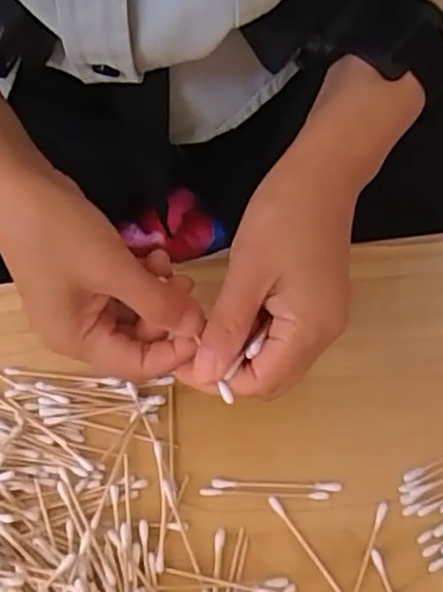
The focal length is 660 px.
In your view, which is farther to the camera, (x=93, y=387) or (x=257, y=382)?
(x=93, y=387)

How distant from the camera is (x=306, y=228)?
29.9 centimetres

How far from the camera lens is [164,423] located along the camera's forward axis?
1.260 ft

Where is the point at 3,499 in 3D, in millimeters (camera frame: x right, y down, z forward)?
(-124, 116, 362)

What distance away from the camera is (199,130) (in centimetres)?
40.6

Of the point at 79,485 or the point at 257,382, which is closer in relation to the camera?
the point at 257,382

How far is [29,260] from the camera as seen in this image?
0.291 meters

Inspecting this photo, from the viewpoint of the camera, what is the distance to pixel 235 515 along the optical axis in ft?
1.202

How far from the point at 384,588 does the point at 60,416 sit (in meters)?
0.206

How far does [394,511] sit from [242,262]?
0.175m

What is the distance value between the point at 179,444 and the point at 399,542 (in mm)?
135

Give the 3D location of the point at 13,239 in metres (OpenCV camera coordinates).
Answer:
(-0.092, -0.025, 0.292)

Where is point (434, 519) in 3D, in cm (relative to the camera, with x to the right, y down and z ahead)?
(11.9, 12.5, 36.4)

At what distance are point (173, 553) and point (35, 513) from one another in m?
0.080

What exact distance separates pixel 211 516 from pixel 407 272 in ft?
0.654

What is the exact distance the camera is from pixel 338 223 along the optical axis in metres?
0.306

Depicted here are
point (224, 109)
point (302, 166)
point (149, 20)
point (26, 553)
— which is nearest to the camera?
point (149, 20)

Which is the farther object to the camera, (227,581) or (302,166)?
(227,581)

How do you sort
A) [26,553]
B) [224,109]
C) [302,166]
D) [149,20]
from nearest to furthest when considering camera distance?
[149,20] < [302,166] < [26,553] < [224,109]

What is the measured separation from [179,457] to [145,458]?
0.020 meters

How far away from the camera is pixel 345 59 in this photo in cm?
32.4

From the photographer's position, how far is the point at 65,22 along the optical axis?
0.278 meters

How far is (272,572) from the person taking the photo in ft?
1.155
